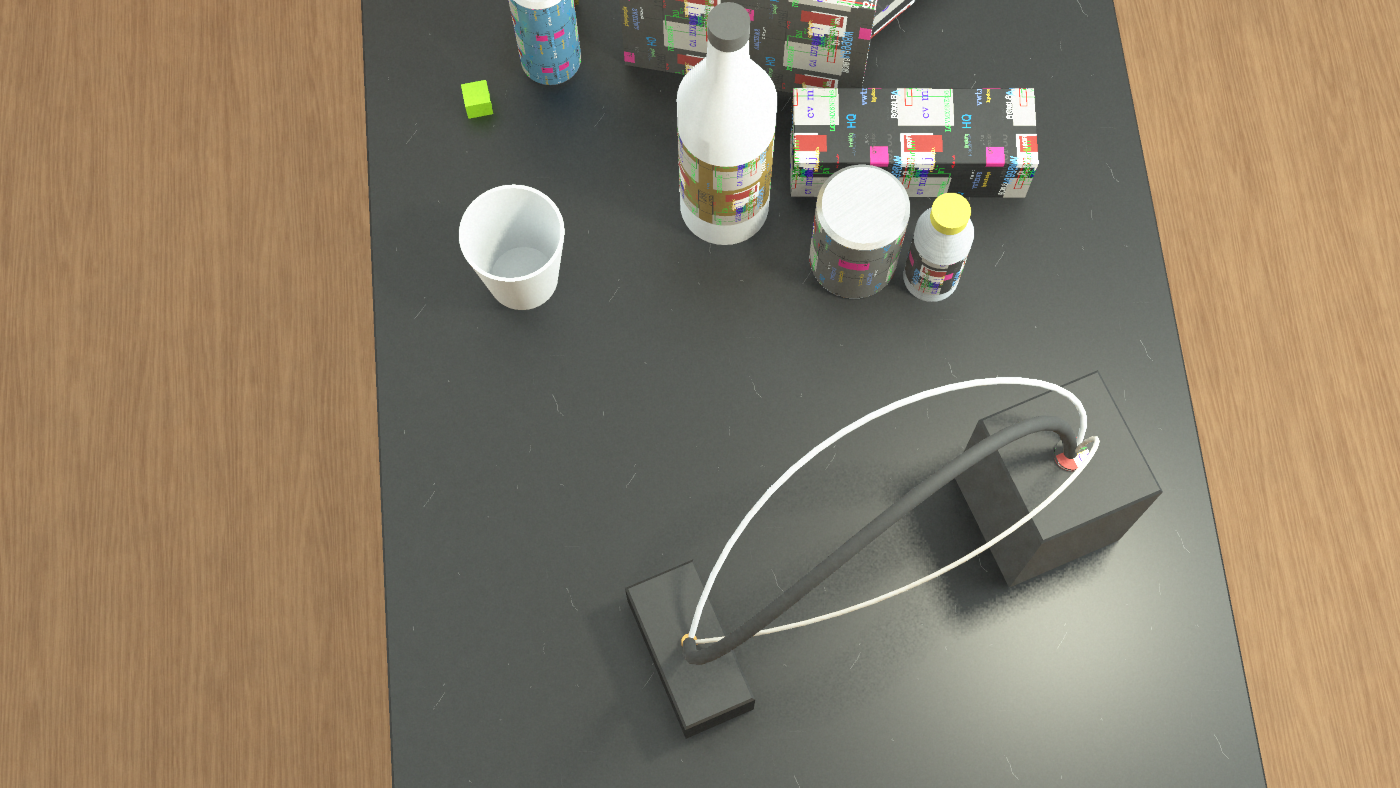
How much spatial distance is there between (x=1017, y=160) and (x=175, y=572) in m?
1.147

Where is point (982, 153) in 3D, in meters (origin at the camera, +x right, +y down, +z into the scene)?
(0.232, -0.198, 1.458)

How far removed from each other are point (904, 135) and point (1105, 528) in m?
0.367

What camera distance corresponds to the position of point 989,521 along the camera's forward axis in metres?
1.385

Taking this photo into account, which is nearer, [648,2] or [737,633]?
[737,633]

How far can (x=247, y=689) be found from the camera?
2034mm

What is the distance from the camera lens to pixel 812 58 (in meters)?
1.487

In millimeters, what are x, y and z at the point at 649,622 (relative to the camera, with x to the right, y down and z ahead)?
(-38, 174, 1348)

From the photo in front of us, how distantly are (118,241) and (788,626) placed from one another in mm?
1273

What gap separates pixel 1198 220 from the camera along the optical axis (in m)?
2.219

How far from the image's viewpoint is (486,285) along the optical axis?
144.8 cm

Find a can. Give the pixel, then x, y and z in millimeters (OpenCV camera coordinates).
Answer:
(858,230), at (124, -128, 1388)

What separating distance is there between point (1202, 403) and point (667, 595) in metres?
1.018

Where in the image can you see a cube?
(477, 99)

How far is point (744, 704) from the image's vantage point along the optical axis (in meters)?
1.330

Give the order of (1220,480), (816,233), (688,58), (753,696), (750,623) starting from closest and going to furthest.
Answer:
1. (750,623)
2. (753,696)
3. (816,233)
4. (688,58)
5. (1220,480)

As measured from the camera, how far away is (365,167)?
224.6cm

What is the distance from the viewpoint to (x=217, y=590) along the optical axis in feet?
6.796

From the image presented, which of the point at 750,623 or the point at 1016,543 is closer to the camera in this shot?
the point at 750,623
